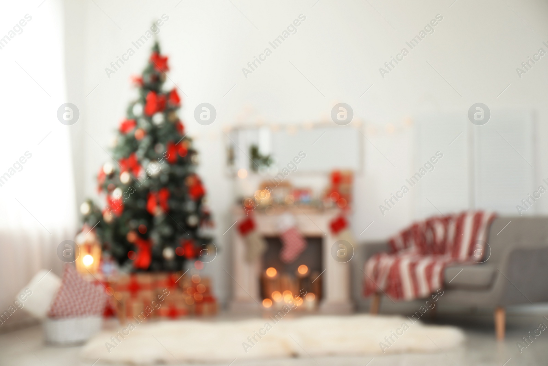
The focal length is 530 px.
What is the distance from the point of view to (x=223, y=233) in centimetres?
543

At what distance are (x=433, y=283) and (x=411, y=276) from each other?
0.19 metres

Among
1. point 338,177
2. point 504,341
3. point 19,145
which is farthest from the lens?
point 338,177

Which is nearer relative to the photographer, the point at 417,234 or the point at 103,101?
the point at 417,234

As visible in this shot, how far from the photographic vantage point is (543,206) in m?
4.75

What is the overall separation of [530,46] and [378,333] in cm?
309

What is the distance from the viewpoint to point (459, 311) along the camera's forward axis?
479 centimetres

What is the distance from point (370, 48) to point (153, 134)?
2.27m

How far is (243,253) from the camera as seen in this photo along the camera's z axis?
5.12 m

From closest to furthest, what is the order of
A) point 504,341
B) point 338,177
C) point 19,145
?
1. point 504,341
2. point 19,145
3. point 338,177

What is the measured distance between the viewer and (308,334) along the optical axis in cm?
346

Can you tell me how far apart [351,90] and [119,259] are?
272 cm

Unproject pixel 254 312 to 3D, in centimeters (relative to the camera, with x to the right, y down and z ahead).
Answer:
(-18, 120, 489)

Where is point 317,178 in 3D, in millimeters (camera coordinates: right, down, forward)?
(438, -45, 5281)

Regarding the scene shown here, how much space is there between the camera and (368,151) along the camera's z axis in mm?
5188

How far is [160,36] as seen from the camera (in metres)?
5.64

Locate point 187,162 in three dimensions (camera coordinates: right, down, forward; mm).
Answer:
(-774, -184, 4719)

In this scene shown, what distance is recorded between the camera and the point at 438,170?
16.3 feet

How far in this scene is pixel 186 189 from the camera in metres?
4.69

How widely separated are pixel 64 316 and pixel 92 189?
232cm

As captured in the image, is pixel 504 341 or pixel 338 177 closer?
pixel 504 341

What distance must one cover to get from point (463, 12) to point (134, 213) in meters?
3.55
